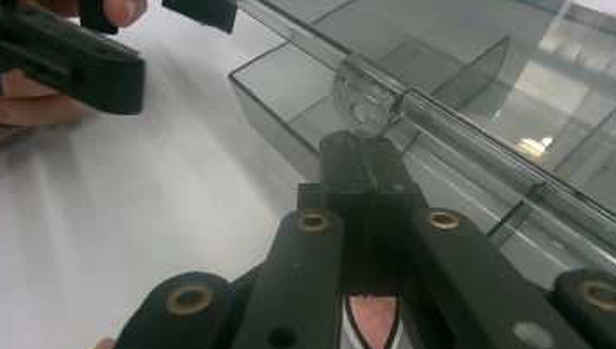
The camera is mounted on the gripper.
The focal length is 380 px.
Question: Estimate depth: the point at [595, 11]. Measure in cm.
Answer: 15 centimeters

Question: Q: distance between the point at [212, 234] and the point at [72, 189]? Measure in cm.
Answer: 9 centimeters

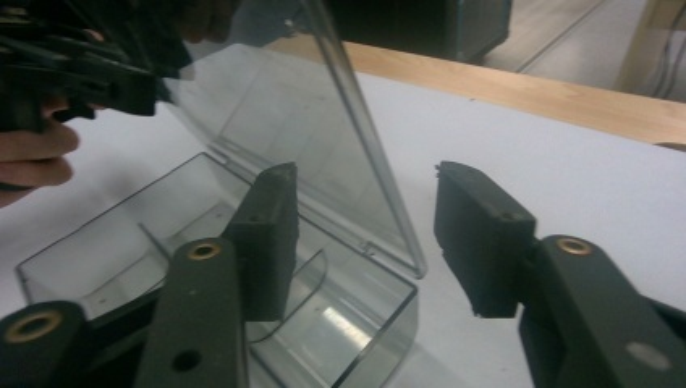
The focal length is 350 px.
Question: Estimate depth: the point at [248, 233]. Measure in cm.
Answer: 8 centimeters

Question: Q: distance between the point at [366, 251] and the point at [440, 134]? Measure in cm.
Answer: 16 centimeters

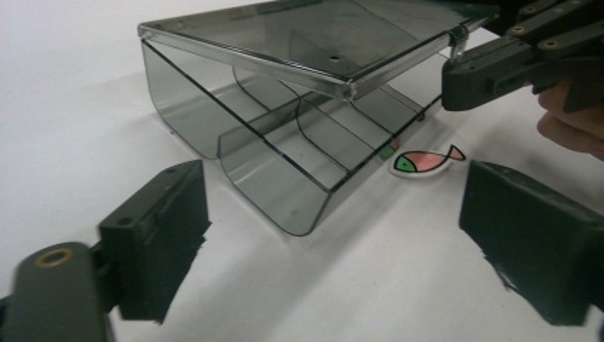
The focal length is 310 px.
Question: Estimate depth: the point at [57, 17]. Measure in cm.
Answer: 22 centimeters

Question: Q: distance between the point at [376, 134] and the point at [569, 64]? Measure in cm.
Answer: 11 centimeters

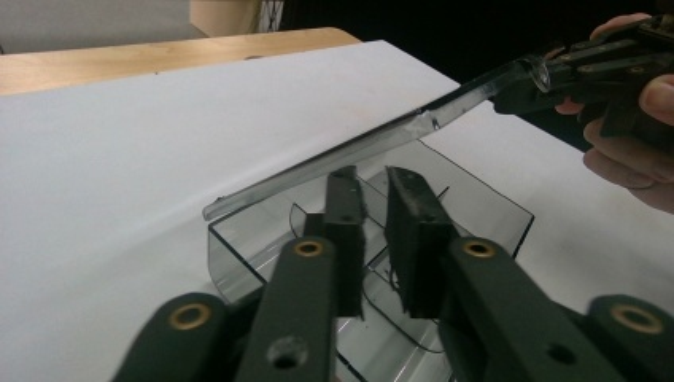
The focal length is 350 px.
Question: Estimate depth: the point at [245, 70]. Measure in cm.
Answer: 38 centimeters

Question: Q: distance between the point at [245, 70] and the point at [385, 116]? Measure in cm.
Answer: 16 centimeters

